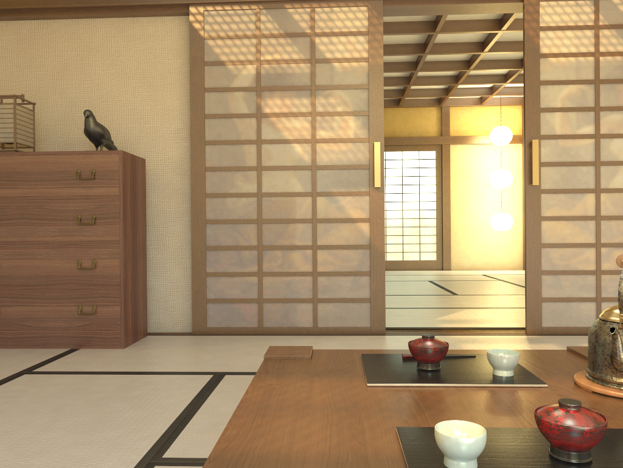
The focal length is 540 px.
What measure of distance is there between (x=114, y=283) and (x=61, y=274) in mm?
329

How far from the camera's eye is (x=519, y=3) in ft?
12.0

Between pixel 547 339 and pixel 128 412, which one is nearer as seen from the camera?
pixel 128 412

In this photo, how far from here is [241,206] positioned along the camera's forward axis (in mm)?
3691

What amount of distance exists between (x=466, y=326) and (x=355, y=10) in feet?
7.69

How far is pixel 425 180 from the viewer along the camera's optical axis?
9609 millimetres

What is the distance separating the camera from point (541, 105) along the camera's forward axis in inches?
142

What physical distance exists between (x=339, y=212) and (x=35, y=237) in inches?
75.1

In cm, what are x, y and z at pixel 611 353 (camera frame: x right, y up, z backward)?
(63, -25, -114)

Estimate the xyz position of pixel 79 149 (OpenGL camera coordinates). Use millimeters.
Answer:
(-1653, 600, -3844)

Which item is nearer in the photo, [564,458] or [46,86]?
[564,458]

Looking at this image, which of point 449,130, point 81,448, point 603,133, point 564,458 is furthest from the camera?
point 449,130

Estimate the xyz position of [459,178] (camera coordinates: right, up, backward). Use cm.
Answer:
(263, 99, -957)

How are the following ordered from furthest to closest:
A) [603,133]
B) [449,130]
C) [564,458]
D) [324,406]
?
1. [449,130]
2. [603,133]
3. [324,406]
4. [564,458]

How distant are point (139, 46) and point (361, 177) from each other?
1.83 meters

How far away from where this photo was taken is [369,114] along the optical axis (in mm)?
3638

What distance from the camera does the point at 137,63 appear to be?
3821 millimetres

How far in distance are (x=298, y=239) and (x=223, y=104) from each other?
3.46 ft

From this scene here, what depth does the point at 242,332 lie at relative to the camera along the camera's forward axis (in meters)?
3.68

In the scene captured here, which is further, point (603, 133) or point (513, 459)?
point (603, 133)

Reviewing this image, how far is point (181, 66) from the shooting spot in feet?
12.5

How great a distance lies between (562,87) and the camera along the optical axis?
141 inches

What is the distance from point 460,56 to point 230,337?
17.8ft
